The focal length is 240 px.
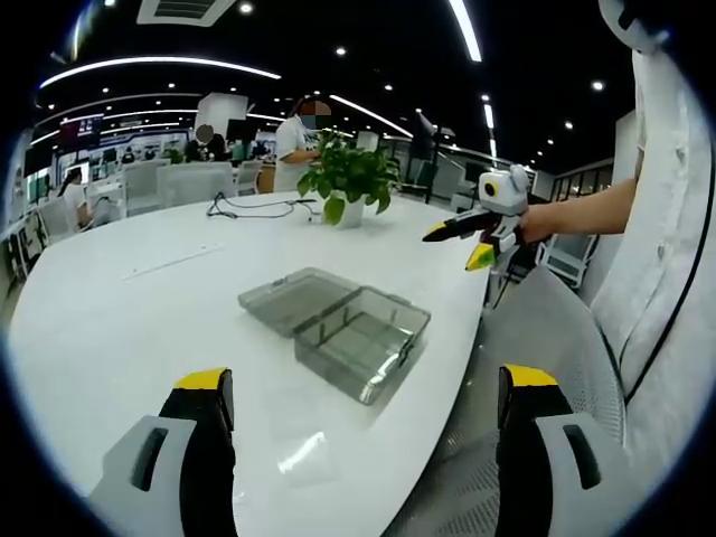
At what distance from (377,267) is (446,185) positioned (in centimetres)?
541.3

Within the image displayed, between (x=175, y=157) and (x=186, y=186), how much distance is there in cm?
216.7

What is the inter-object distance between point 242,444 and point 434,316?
356mm

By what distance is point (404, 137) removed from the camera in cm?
508.6

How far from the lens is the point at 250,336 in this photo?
0.282 metres

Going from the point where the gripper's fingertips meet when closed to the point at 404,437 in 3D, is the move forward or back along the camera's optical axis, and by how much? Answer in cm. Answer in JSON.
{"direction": "forward", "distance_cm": 7.3}

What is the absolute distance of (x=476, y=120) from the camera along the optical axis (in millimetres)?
3939

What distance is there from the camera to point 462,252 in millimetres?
794

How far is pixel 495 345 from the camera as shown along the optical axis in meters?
0.306

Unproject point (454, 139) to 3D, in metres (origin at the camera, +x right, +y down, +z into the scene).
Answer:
(2.288, -3.168, 4.912)

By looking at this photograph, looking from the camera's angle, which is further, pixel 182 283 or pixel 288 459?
pixel 182 283

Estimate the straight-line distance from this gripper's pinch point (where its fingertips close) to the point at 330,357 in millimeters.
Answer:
121

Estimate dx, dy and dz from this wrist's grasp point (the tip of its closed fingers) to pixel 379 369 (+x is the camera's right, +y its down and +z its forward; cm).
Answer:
(1.8, 6.9, 15.7)

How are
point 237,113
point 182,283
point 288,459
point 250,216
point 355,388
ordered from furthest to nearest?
point 237,113 > point 250,216 > point 182,283 > point 355,388 > point 288,459

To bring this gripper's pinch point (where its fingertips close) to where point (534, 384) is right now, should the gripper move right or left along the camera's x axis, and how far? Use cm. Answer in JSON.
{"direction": "right", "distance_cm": 7.4}

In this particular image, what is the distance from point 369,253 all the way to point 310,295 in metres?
0.302

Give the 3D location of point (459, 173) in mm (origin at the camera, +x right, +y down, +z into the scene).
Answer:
(2290, -2204, 4945)

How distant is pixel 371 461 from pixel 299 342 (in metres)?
0.147

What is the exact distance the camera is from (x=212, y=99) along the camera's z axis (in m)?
3.532

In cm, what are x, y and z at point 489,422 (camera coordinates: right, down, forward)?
(13.6, 16.6, 18.4)

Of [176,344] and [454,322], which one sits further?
[454,322]

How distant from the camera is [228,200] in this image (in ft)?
3.167

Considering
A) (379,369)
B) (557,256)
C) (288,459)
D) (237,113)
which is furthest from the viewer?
(237,113)

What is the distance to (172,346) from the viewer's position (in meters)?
0.220

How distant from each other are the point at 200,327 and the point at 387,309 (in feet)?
0.921

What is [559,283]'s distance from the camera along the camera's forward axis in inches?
9.82
